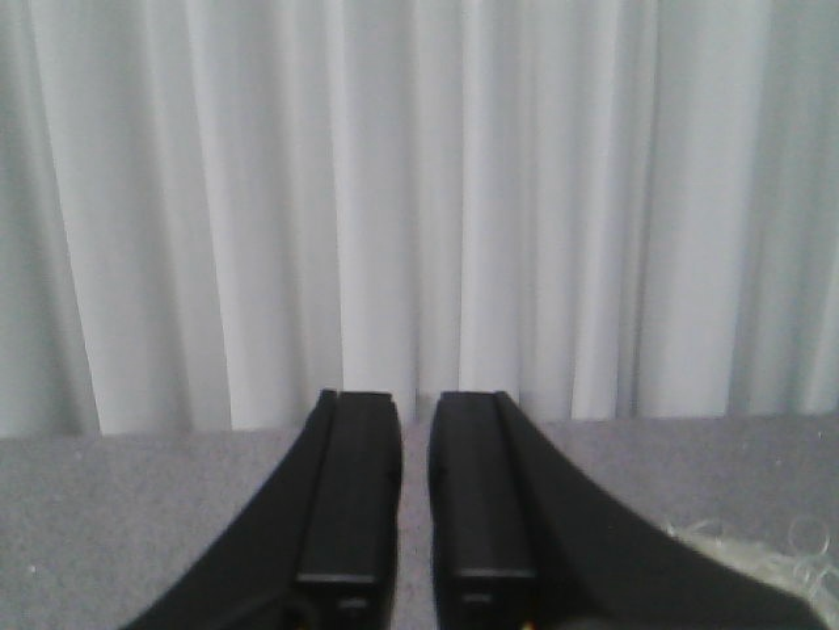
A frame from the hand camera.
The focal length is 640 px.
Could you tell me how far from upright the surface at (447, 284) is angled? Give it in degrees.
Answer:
1
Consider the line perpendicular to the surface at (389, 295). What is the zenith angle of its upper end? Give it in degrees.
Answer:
90
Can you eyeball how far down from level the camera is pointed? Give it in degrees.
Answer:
21
